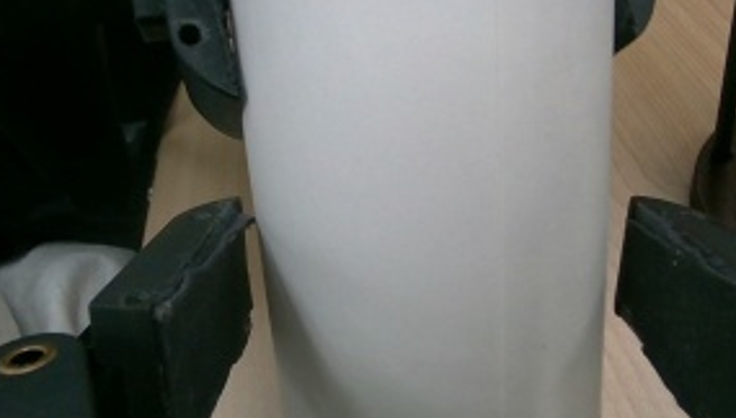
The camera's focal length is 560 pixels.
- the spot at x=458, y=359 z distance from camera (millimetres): 77
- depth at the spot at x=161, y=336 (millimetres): 66
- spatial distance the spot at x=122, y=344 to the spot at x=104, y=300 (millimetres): 6
